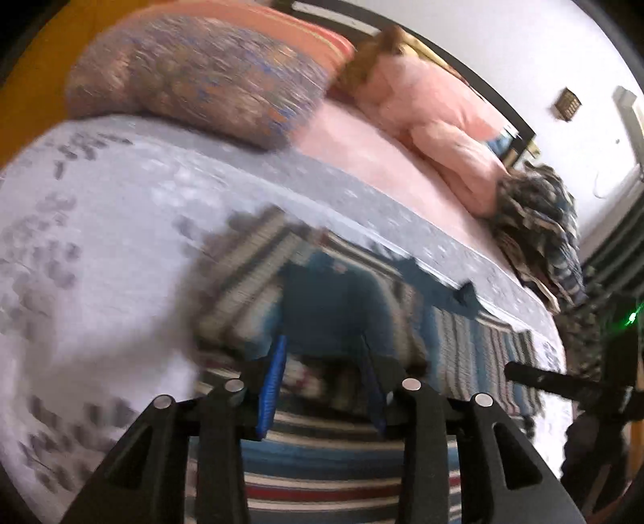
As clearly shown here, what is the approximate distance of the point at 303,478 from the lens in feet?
0.462

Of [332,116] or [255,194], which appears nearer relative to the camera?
[255,194]

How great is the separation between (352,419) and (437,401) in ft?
0.485

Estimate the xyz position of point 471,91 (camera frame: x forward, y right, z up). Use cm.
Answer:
(63.0, 58.7, 71.2)

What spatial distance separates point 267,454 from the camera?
0.144m

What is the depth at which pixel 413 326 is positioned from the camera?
255 millimetres

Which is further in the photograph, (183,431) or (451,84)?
(451,84)

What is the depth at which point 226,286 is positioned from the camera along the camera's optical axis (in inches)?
8.69

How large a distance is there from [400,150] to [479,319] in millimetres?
612

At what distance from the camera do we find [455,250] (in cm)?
46.6

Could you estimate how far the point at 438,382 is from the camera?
22.7 cm

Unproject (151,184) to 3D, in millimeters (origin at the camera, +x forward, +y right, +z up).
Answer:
(247, -217, 114)

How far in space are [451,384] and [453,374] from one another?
1.4cm

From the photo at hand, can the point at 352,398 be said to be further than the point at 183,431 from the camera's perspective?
Yes

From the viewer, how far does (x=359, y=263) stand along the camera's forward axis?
0.960 ft

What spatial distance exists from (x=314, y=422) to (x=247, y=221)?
22.4 centimetres

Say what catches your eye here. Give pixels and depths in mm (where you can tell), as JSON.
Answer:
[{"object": "striped shirt", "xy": [463, 343], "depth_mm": 279}, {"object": "grey bedspread", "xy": [101, 226]}]

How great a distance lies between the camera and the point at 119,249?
18.9 centimetres
